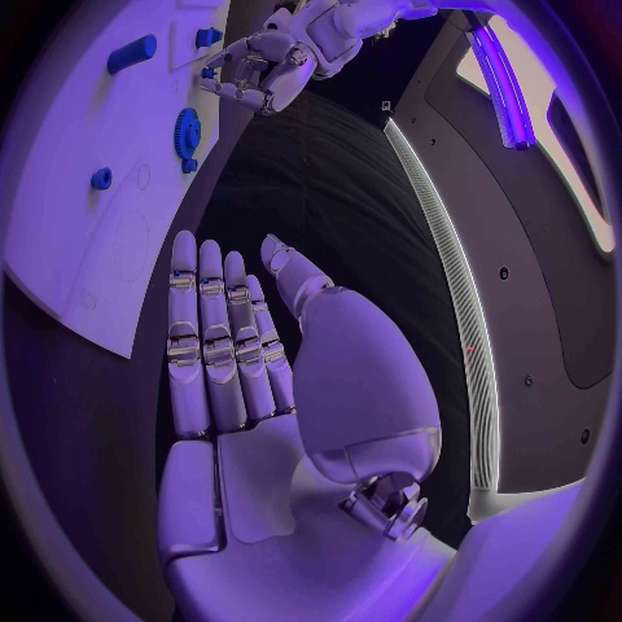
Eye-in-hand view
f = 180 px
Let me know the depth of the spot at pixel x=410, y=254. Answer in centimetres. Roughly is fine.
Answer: ~121 cm
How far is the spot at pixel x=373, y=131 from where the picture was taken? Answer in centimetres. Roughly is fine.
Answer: ~193 cm
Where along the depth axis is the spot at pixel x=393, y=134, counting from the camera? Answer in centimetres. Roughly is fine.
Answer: ~203 cm
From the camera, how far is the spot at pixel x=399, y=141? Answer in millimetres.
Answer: ~1931 mm
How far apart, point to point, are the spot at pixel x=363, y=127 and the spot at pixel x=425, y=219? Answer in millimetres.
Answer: ~1294 mm
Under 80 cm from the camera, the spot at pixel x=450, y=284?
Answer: Nope
